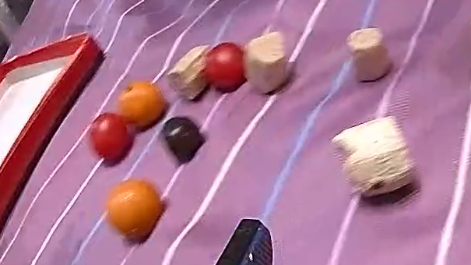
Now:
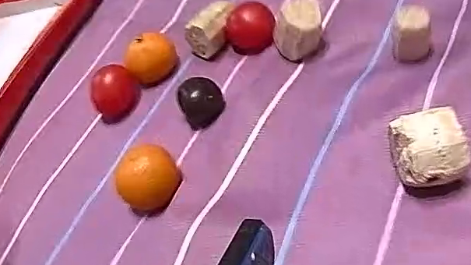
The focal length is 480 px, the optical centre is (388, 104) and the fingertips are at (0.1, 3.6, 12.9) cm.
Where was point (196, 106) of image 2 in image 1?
[177, 143]
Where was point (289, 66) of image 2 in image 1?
[262, 99]
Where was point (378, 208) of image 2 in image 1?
[333, 219]
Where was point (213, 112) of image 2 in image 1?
[193, 146]
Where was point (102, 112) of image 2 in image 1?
[102, 157]
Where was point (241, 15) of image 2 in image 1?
[216, 56]
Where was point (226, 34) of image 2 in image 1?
[206, 76]
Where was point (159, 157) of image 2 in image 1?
[144, 189]
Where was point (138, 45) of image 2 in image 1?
[128, 94]
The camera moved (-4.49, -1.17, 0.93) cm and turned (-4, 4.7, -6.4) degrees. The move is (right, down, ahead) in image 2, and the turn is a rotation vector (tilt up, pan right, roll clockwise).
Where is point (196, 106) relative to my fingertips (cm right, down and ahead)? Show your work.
Same point in image 1: (177, 143)
Lens distortion: too large to triangulate
Estimated depth ~ 25.2 cm
Right of the camera ~ -10.7 cm
Down from the camera ~ 0.2 cm
From the fingertips = (right, down, depth) - fingertips = (-10.7, 0.2, 25.2) - (0.1, 3.6, 12.9) = (-10.8, -3.4, 12.3) cm
Between the fingers? no
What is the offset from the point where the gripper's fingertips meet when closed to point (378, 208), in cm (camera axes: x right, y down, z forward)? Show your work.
Same point in image 1: (333, 219)
Lens distortion: small
Without the rotation = (333, 219) rotated by (4, -4.7, 6.4) degrees = (283, 176)
Disparity in x = 283 - 378 = -95 px
Pixels from centre = 283 - 388 = -105 px
Depth = (focal length * move right - pixels from centre * move ahead) / disparity = (480 * (-4.49) - (-105) * 0.93) / (-95) = (-2155.2 - (-97.65)) / (-95) = -2057.55 / (-95) = 21.7 cm
Right of the camera = (x - centre x) * depth / focal length = (378 - 388) * 21.7 / 480 = -0.5 cm
Down from the camera = (y - centre y) * depth / focal length = (208 - 104) * 21.7 / 480 = 4.7 cm
From the fingertips = (right, down, depth) - fingertips = (-0.5, 4.7, 21.7) - (0.1, 3.6, 12.9) = (-0.6, 1.1, 8.8) cm
Between the fingers? no
